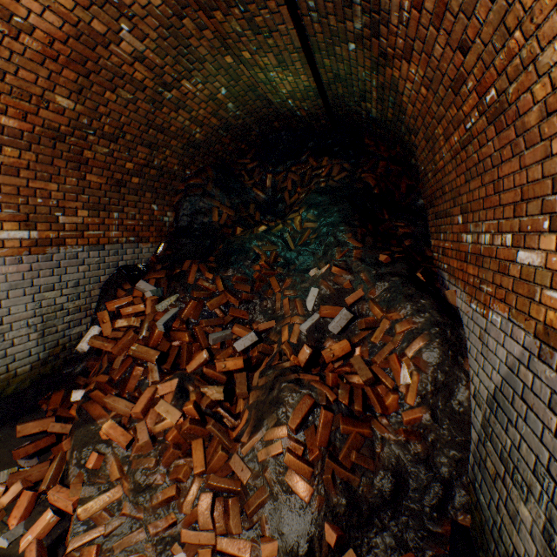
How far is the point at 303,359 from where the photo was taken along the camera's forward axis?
3148 millimetres

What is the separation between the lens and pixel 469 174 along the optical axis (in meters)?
2.47

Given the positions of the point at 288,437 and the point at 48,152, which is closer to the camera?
the point at 288,437

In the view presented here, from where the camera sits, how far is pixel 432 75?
2.34 metres

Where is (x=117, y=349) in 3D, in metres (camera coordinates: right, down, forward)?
(-1.87, 0.82, 3.22)

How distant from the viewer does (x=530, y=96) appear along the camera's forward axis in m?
1.44

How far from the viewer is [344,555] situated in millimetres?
2023

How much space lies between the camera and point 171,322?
135 inches

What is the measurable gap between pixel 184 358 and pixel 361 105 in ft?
14.5

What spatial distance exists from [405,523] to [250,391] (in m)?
1.69

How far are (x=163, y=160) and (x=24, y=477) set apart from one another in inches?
168

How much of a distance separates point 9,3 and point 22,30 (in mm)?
189

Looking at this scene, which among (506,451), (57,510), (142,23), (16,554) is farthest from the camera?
(142,23)

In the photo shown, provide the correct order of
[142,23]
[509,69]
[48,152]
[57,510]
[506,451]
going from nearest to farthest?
[509,69], [506,451], [57,510], [142,23], [48,152]

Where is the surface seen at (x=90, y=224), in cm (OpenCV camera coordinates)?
(-255, -72, 377)

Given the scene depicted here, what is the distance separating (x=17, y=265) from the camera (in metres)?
3.07

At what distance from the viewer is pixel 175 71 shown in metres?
3.44

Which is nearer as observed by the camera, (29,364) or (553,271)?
(553,271)

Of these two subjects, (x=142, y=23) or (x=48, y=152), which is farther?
(x=48, y=152)

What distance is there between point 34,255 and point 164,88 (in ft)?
8.47

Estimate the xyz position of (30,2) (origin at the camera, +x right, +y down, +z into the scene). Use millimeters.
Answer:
(-1971, -2192, 2209)

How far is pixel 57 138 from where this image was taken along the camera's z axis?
3.09 metres

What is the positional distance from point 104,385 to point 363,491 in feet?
9.22
